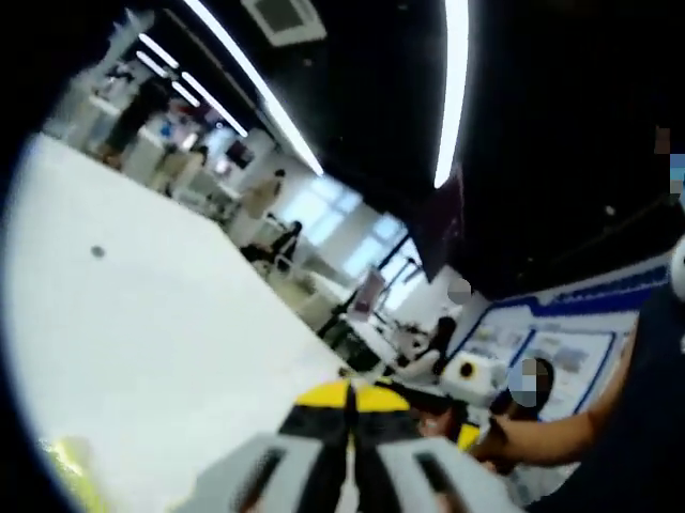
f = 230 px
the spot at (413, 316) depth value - 401.7 cm
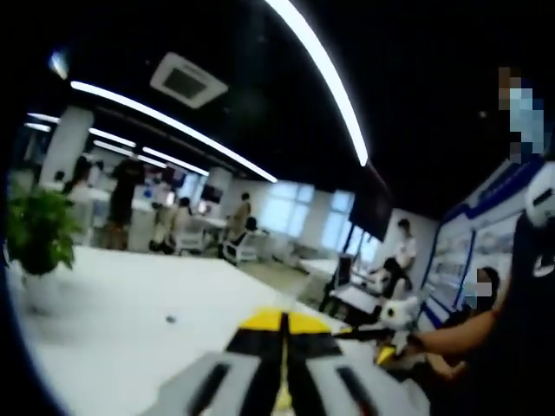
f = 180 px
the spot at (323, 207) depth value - 472.8 cm
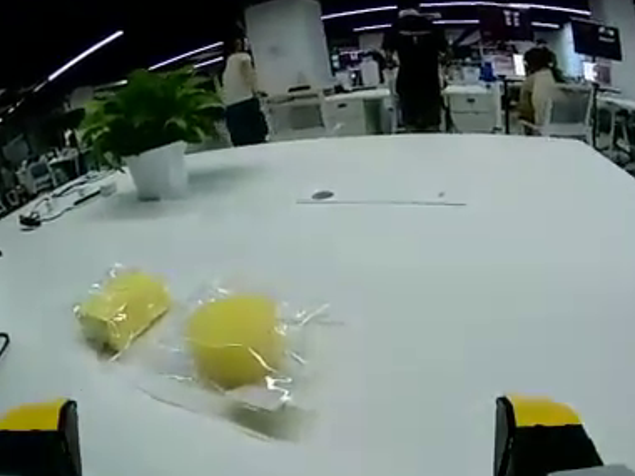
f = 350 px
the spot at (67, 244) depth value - 63.4 cm
